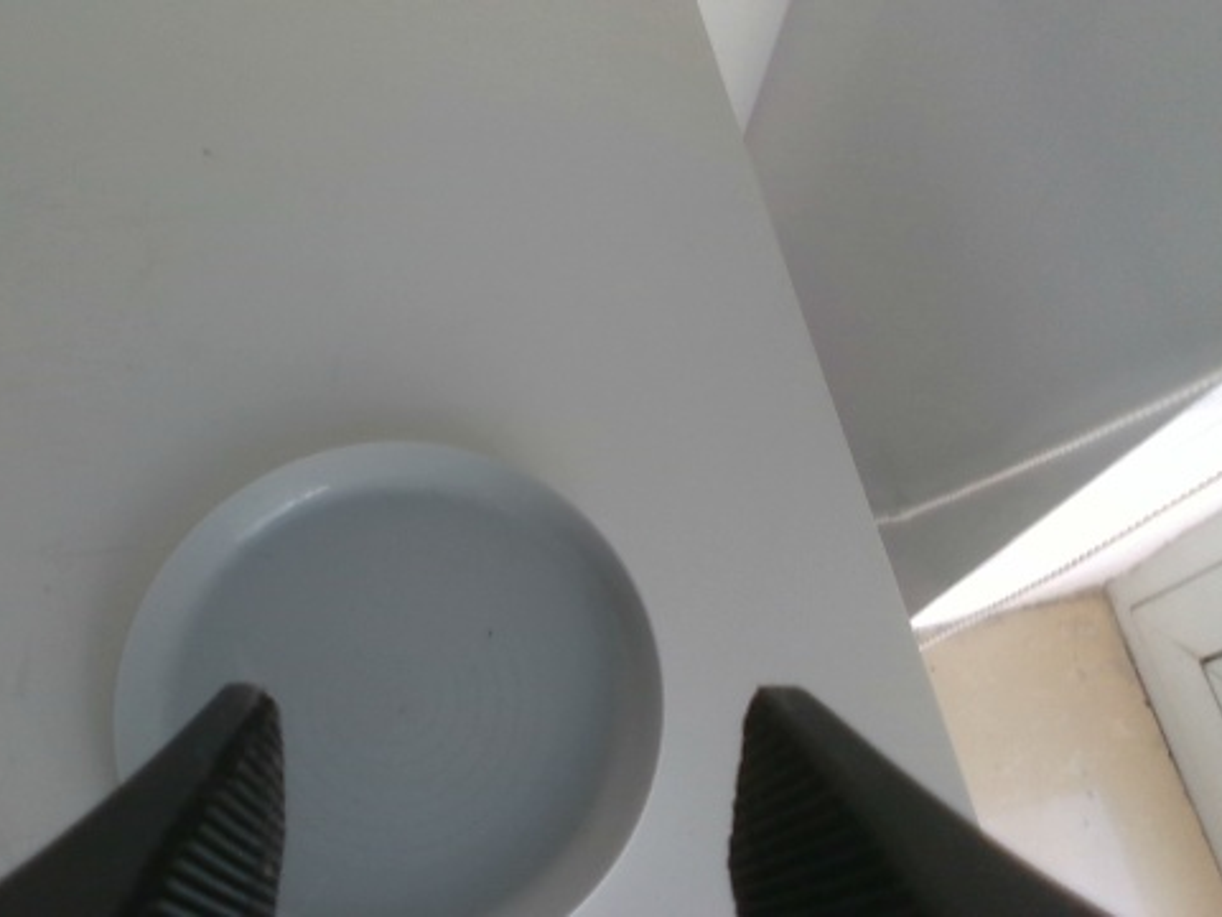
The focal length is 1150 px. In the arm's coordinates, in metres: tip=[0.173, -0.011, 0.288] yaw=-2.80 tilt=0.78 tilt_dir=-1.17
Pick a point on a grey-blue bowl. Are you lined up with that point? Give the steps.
Grey-blue bowl: at (393, 668)
Spot straight below the gripper: (516, 911)
Offset right in the picture ≈ -0.043 m
Offset up in the picture ≈ 0.080 m
Picture right, in the arm's axes = (cos(yaw), sin(yaw)) = (cos(-2.80), sin(-2.80)) = (-0.942, -0.335)
Picture up, in the arm's axes = (-sin(yaw), cos(yaw)) = (0.335, -0.942)
Move = offset right · picture right + offset up · picture up = -0.043 · (-0.942, -0.335) + 0.080 · (0.335, -0.942) = (0.067, -0.061) m
New position = tip + move = (0.173, -0.011) + (0.067, -0.061) = (0.240, -0.072) m
Distance to move = √(0.067² + (-0.061)²) = 0.091 m
Lined up (within 0.02 m)? 0.091 ≥ 0.02, so no
